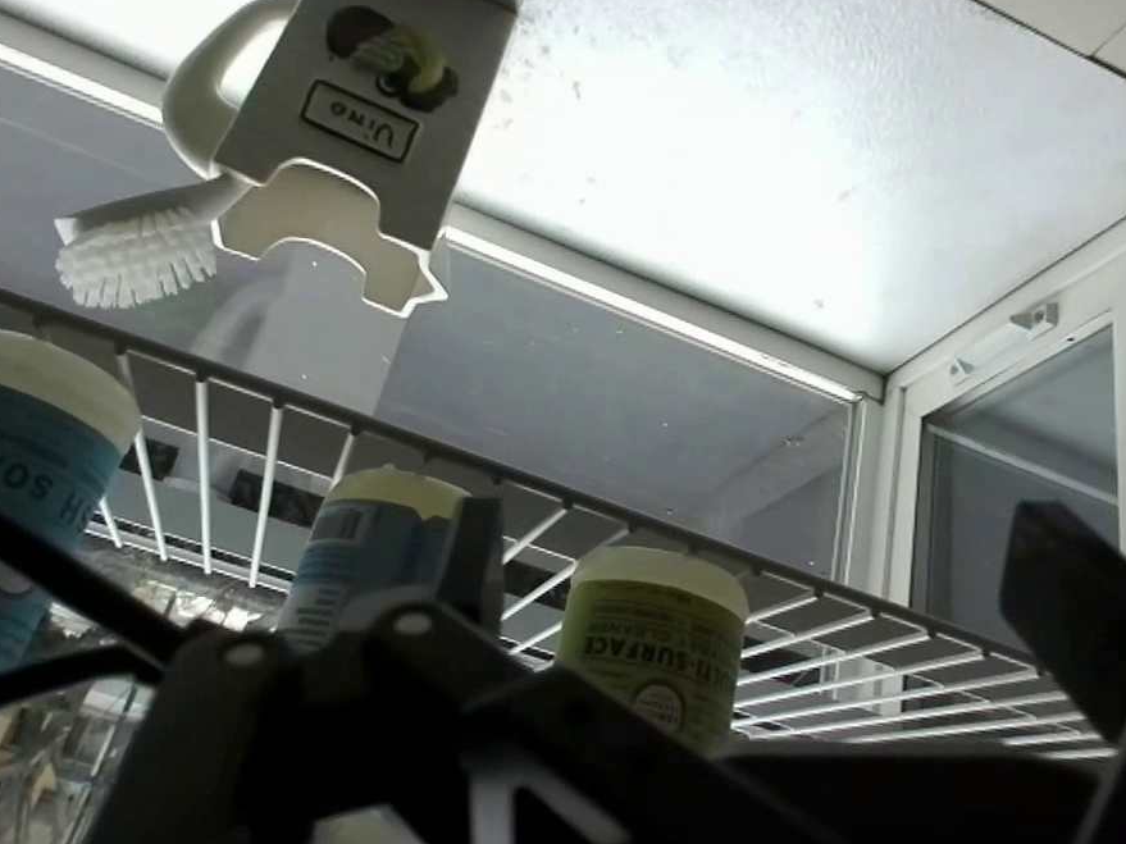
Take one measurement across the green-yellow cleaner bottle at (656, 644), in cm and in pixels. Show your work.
Actual size ≈ 6.4 cm
Endpoints: (561, 628), (739, 659)
Size in pixels = √((739 - 561)² + (659 - 628)²) = 181 px
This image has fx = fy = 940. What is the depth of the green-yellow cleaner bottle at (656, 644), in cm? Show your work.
Distance = focal length × actual size / size in pixels = 940 × 6.4 / 181 = 33.2 cm
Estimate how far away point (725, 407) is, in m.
0.81
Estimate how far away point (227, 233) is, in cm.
50.4
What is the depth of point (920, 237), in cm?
64.8
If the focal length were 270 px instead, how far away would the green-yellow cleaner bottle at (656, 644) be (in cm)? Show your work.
Distance = focal length × actual size / size in pixels = 270 × 6.4 / 181 = 9.5 cm
